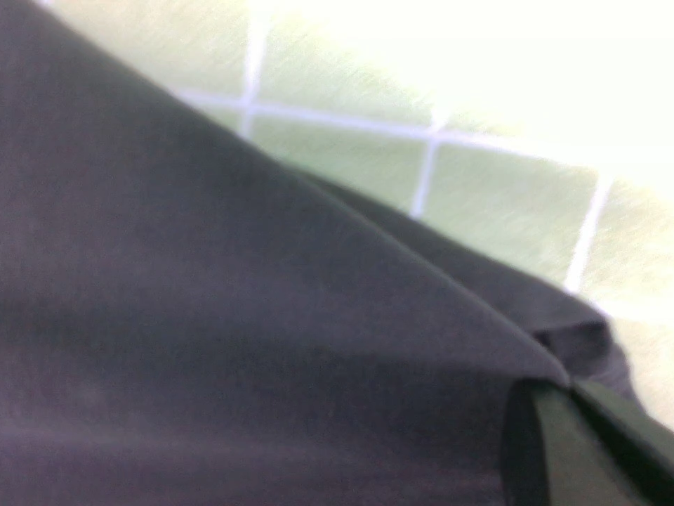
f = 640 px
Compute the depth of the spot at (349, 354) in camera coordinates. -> 153 mm
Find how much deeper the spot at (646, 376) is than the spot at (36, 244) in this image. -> 33 mm
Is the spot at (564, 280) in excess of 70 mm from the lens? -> Yep
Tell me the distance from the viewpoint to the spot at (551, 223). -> 169 mm
